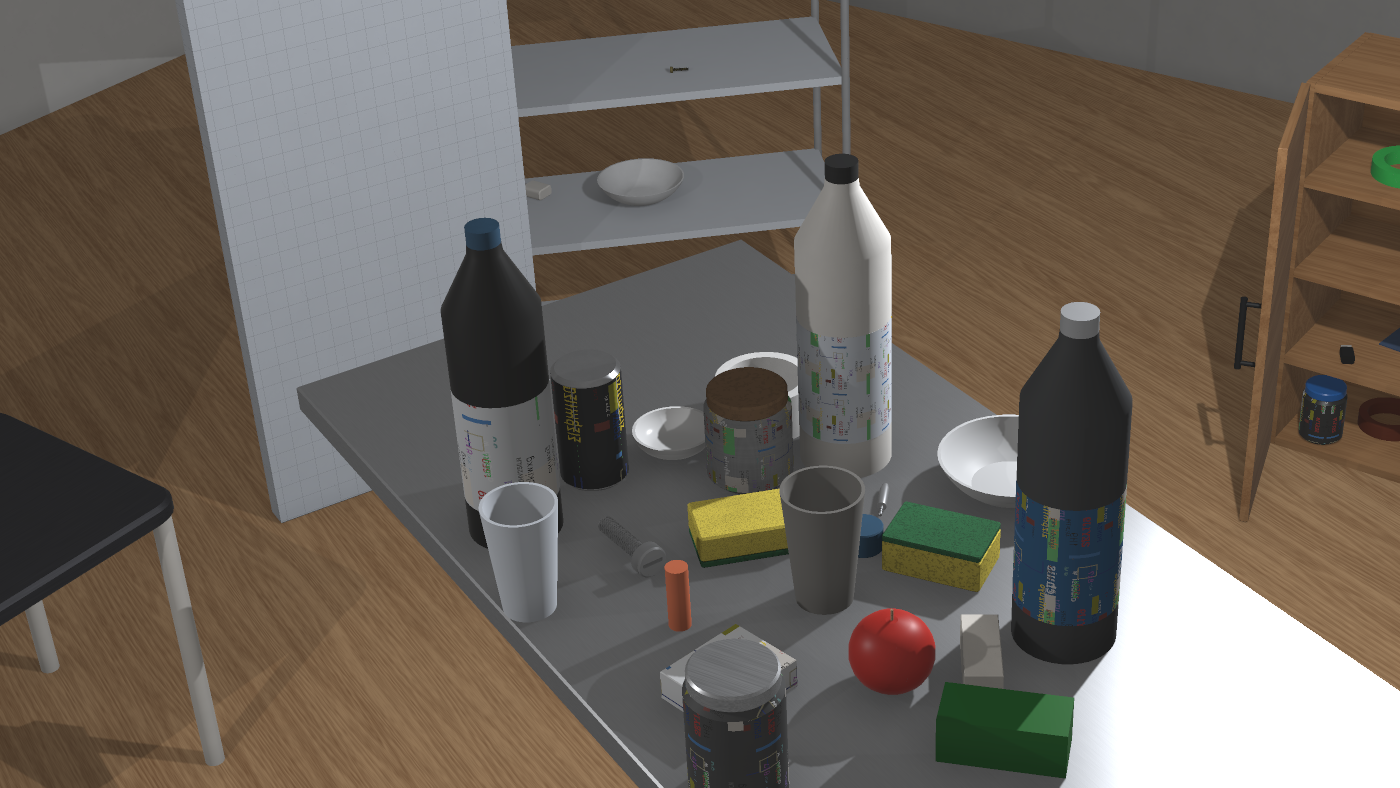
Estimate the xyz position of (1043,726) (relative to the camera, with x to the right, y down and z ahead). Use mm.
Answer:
(264, 255, 1611)

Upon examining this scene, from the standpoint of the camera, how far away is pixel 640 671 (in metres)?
1.758

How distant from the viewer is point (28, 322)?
165.77 inches

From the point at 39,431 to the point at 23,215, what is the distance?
70.94 inches

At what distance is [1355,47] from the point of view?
133.03 inches

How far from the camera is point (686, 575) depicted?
177.6 cm

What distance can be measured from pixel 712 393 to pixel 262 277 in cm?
157.0

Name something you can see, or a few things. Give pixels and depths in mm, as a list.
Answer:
- block [1004, 729]: 1611 mm
- jar [748, 430]: 1928 mm

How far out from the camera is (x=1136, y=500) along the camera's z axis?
349.7 cm

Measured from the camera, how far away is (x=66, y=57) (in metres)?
5.101

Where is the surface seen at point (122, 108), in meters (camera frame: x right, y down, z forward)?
(-1.407, -0.695, 5.112)

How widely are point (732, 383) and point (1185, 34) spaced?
3.245 metres

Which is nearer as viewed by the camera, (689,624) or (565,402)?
(689,624)

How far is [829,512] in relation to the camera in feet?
5.721

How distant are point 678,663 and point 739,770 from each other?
0.171 m

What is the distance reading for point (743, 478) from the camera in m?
1.956

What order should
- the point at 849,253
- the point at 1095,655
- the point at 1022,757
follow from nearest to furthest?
the point at 1022,757 → the point at 1095,655 → the point at 849,253

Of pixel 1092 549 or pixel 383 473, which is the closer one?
pixel 1092 549
